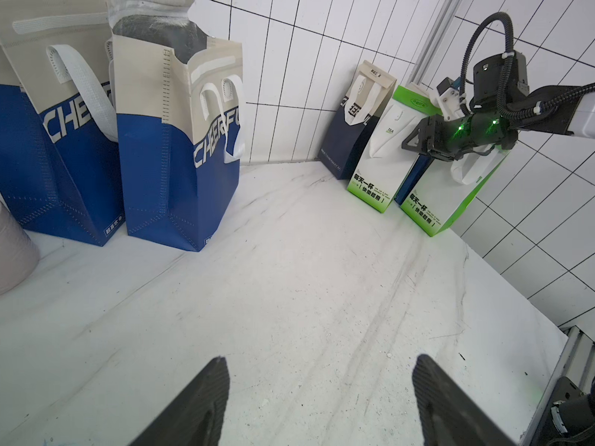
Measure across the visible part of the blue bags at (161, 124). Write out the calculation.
True size ≈ 17.4 cm
Opposite edges: (117, 127), (243, 120)
Size in the image = √((243 - 117)² + (127 - 120)²) = 126 px
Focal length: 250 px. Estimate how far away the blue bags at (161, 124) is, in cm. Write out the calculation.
Distance from the camera = focal length · true size / size in the image = 250 · 17.4 / 126 = 34.5 cm
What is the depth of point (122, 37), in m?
0.250
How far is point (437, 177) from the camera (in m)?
0.632
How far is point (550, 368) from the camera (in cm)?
49.1
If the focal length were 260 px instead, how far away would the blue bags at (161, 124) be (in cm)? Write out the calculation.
Distance from the camera = focal length · true size / size in the image = 260 · 17.4 / 126 = 35.9 cm
